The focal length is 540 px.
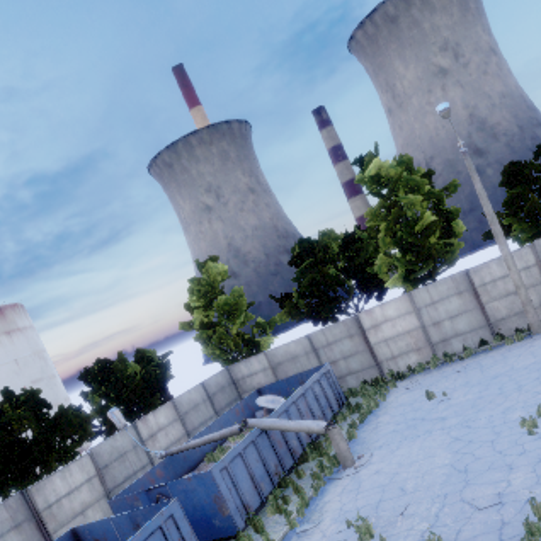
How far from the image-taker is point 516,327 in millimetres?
24491

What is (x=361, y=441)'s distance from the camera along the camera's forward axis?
19.5 m

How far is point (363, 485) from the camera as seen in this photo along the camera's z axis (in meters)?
15.4

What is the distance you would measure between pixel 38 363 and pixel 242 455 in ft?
151

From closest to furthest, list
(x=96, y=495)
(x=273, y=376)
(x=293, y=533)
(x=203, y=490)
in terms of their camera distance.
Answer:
(x=293, y=533) → (x=203, y=490) → (x=96, y=495) → (x=273, y=376)

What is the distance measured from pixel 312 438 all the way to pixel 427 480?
26.6ft

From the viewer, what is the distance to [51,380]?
5713 cm

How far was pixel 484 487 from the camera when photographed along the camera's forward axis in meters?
12.2

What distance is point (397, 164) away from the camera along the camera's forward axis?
28.8 meters

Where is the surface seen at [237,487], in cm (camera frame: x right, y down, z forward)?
(-103, 679, 1612)

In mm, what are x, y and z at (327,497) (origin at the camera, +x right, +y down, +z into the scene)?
(1728, 6907, 15612)

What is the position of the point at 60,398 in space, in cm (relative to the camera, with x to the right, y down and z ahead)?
(-2238, 1396, 5686)

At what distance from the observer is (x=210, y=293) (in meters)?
34.9

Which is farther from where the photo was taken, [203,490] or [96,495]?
[96,495]

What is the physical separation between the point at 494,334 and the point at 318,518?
14860 millimetres

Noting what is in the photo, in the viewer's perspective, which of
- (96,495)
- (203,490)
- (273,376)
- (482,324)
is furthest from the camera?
(273,376)

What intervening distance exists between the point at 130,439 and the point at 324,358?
36.6 feet

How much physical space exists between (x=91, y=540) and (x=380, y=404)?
521 inches

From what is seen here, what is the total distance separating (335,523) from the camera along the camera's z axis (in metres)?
13.7

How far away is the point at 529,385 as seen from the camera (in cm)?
1769

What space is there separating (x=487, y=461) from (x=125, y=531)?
10.2 metres

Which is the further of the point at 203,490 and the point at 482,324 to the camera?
the point at 482,324

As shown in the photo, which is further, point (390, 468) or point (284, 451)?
point (284, 451)
